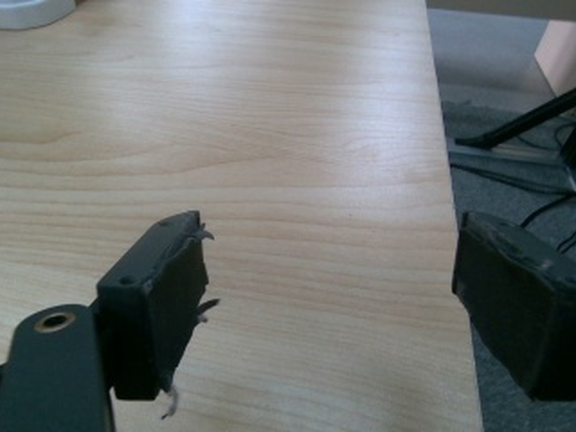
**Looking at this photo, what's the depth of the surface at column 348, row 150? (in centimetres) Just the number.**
20.0

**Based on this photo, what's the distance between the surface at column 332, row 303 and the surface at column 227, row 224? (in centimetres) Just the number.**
5.6

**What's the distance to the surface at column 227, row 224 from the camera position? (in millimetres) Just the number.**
164

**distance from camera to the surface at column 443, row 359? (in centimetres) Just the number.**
12.2

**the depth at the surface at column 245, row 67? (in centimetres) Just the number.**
26.8

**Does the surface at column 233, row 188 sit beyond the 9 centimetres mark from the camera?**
Yes

